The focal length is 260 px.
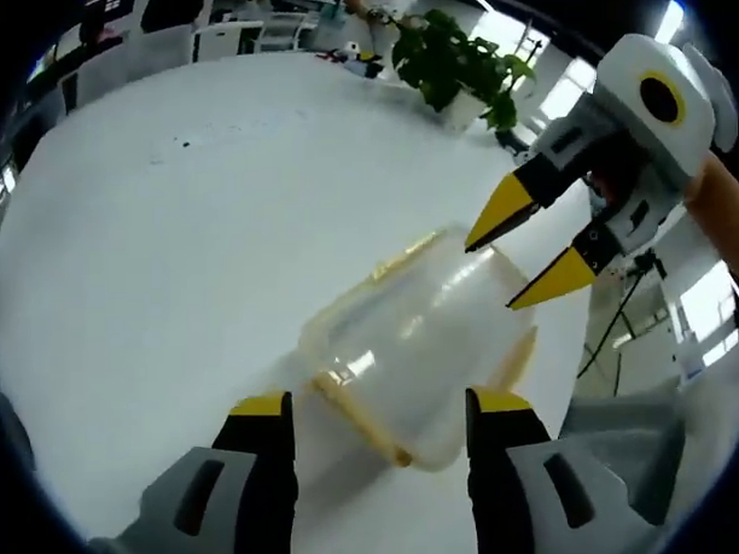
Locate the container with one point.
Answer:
(415,347)

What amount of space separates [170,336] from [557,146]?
28.7 cm

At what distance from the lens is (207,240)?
20.0cm

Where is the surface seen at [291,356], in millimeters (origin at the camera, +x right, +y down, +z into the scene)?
(-58, 59, 177)

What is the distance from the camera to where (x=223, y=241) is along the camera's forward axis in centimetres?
20.5

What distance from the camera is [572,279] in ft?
0.328

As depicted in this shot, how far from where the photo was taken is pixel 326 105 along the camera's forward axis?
1.341 ft

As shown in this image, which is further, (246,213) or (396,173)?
(396,173)

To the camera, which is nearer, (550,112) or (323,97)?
(323,97)

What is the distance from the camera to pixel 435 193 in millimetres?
347

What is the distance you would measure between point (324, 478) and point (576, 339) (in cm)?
39.0

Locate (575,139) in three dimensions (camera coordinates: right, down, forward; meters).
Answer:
(0.112, -0.075, 0.090)

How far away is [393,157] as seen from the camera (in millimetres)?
365

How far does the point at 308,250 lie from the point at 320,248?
0.012m

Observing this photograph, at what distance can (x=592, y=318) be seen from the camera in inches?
66.59

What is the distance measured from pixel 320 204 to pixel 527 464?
271mm

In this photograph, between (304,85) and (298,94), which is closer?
(298,94)

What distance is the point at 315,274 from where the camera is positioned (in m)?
0.219
